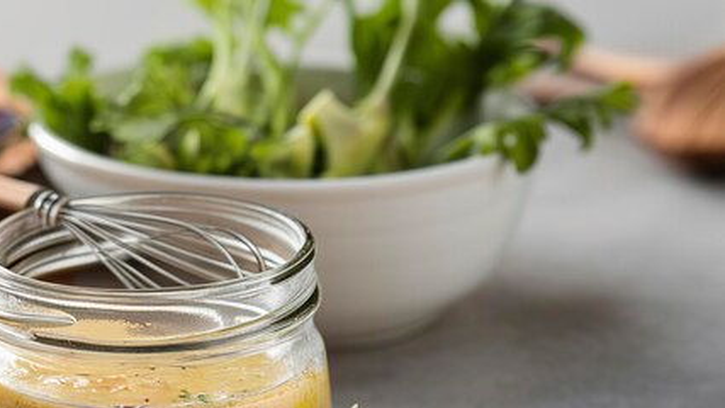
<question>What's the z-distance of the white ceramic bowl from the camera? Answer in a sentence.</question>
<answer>The white ceramic bowl appears at a camera distance of 29.0 inches.</answer>
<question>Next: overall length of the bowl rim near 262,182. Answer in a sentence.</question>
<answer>The actual length of the bowl rim near 262,182 is close to 6.0 inches.</answer>
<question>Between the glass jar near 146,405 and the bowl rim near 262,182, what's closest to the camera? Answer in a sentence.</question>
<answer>Of the glass jar near 146,405 and the bowl rim near 262,182, the one in front from the camera's view is the glass jar.</answer>
